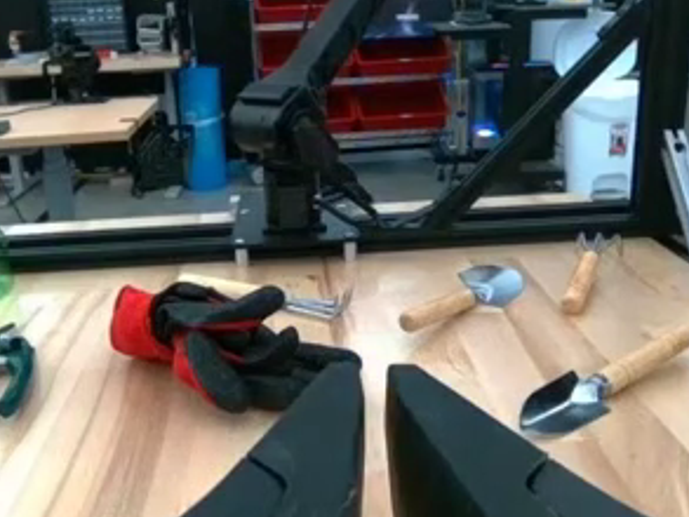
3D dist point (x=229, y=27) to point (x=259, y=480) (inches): 193.9
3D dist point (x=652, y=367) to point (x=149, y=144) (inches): 79.6
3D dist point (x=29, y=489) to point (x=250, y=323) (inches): 6.3
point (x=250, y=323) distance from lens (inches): 18.7
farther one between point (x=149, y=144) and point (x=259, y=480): point (x=149, y=144)
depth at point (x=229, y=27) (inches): 185.8
